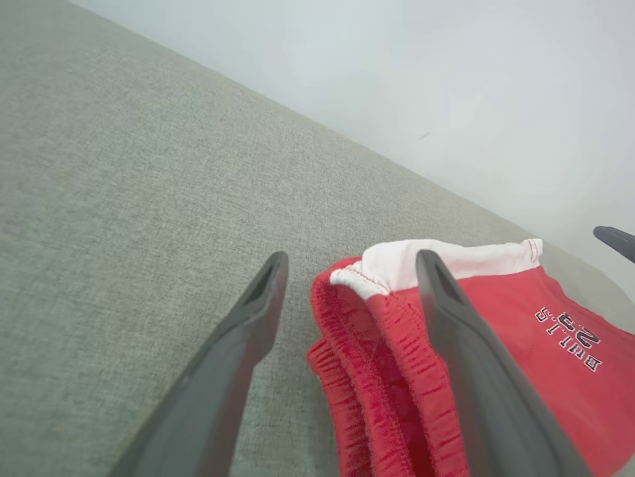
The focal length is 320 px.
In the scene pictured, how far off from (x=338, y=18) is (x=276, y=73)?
0.11 metres

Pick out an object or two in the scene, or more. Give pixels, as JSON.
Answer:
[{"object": "garment", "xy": [553, 358]}]

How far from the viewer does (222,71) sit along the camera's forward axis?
46.9 centimetres

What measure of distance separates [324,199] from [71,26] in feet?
0.76

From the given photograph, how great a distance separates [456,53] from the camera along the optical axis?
44.3 cm

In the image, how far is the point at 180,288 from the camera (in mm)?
148

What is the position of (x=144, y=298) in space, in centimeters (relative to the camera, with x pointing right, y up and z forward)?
(-7.2, -2.5, 13.9)

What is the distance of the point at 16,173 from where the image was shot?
0.493 ft

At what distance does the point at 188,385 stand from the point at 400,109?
51.7 centimetres

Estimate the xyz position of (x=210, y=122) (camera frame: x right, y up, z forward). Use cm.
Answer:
(-7.7, 8.3, 24.3)

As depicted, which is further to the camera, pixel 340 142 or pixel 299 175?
pixel 340 142

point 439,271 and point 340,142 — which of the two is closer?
point 439,271

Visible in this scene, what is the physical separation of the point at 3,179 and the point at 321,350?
0.16m

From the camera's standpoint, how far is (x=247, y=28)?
17.07 inches

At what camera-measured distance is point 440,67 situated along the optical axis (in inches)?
17.95

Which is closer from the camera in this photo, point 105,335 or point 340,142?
point 105,335

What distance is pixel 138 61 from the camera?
261 millimetres

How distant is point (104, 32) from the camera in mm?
271
